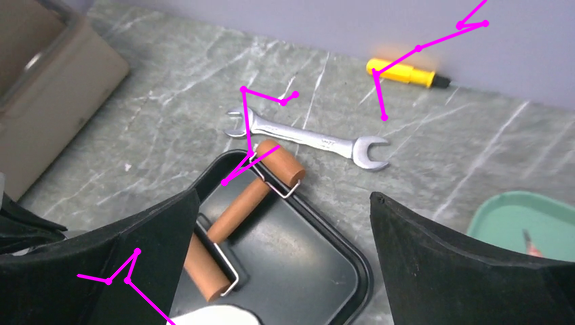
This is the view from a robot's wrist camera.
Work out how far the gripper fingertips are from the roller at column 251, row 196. Around 19.3 cm, I'd say.
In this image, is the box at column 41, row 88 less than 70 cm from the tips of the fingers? Yes.
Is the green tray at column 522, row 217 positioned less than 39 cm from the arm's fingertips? Yes.
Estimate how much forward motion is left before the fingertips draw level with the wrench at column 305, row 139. 18.1 cm forward.
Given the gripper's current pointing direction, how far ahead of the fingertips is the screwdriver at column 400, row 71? Roughly 23.4 cm.
